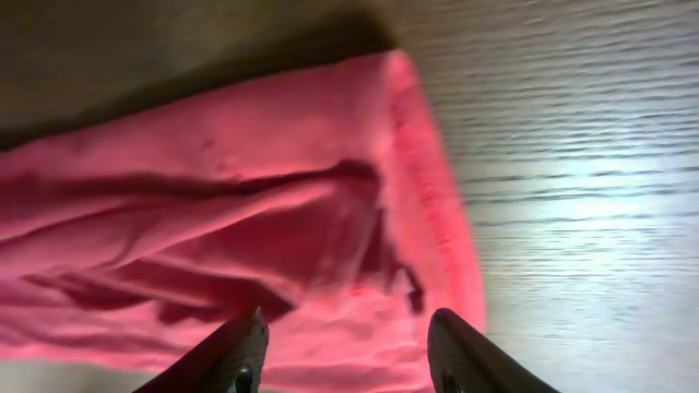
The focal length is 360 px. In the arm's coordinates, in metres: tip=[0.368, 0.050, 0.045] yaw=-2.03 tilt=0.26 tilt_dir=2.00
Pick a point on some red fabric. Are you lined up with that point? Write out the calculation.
Red fabric: at (263, 194)
Where the gripper would land: (366, 225)
Gap right in the picture ≈ -0.037 m
Gap up in the picture ≈ 0.007 m
Picture right, in the arm's axes = (cos(yaw), sin(yaw)) = (cos(-2.03), sin(-2.03)) = (-0.443, -0.896)
Picture up, in the arm's axes = (-sin(yaw), cos(yaw)) = (0.896, -0.443)
Move = gap right × picture right + gap up × picture up = -0.037 × (-0.443, -0.896) + 0.007 × (0.896, -0.443) = (0.023, 0.030) m
New position = tip + move = (0.368, 0.050) + (0.023, 0.030) = (0.391, 0.080) m
Distance to move = √(0.023² + 0.030²) = 0.038 m
Lined up (within 0.02 m)? 0.038 ≥ 0.02, so no
